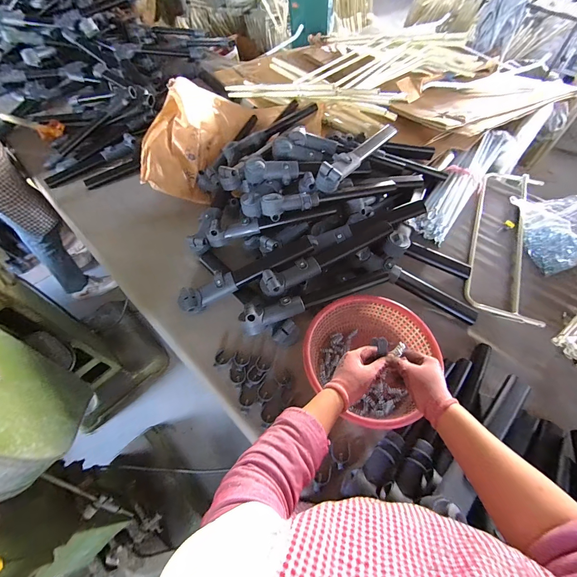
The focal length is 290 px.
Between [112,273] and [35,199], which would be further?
[35,199]

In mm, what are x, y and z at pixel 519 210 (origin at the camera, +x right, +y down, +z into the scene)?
(785, -264, 1001)

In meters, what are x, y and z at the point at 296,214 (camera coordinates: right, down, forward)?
(0.025, -0.220, 0.880)

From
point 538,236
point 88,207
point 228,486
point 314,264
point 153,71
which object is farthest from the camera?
point 153,71

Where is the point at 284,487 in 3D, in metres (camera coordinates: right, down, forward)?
(-0.005, 0.252, 0.373)

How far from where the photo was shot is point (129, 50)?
5.137 ft

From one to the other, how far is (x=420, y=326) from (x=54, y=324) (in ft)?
3.867

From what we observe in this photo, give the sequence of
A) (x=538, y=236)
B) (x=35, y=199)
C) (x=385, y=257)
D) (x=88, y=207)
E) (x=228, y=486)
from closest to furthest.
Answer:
(x=228, y=486) < (x=385, y=257) < (x=538, y=236) < (x=88, y=207) < (x=35, y=199)

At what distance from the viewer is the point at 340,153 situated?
89.2cm

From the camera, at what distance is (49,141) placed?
1.252 m

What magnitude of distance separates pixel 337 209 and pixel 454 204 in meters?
0.397

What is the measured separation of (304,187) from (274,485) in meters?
0.751

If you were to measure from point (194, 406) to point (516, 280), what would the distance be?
4.680 ft

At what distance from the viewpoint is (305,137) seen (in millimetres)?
960

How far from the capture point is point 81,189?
111.2cm

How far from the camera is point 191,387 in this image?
4.845ft

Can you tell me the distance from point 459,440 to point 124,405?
4.779 ft

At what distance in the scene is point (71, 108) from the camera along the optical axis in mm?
1402

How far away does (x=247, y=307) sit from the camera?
74.1 cm

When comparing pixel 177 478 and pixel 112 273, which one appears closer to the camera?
pixel 112 273

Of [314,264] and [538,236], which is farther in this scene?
[538,236]

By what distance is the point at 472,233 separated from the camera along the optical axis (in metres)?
0.993

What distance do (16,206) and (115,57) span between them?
0.954 metres
